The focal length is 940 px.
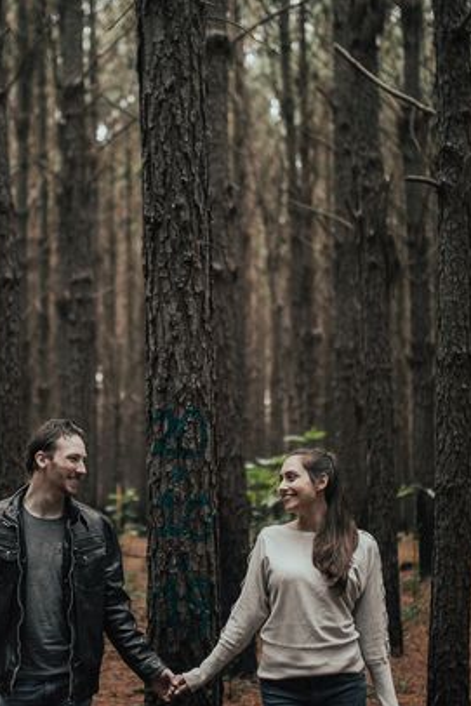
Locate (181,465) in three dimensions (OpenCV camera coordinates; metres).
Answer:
(-0.23, 0.47, 3.93)

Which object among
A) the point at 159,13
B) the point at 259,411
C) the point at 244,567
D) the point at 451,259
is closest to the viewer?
the point at 159,13

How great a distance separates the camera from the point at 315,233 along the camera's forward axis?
72.5 feet

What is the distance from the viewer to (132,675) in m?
7.89

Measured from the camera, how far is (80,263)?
10.4 m

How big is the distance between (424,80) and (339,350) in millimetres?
5466

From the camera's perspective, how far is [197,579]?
3.92 metres

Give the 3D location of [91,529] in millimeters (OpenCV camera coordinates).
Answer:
(-589, 720, 3792)

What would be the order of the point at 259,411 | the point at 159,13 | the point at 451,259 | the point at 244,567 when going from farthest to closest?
the point at 259,411 > the point at 244,567 > the point at 451,259 > the point at 159,13

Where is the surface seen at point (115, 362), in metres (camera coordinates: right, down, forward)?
(-3.22, 0.26, 24.97)

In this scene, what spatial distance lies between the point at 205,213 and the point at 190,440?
100 cm

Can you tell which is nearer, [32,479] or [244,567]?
[32,479]

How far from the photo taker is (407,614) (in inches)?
412

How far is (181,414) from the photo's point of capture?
3.95m

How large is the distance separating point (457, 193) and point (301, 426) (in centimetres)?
1179

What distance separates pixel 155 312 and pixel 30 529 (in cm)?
106

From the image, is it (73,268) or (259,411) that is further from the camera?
(259,411)

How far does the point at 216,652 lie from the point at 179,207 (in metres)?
1.84

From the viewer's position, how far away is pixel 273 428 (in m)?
27.5

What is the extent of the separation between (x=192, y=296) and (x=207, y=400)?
0.45 meters

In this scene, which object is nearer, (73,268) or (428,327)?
(73,268)

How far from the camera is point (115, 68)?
2282 cm

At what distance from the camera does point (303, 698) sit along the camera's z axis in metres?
3.44
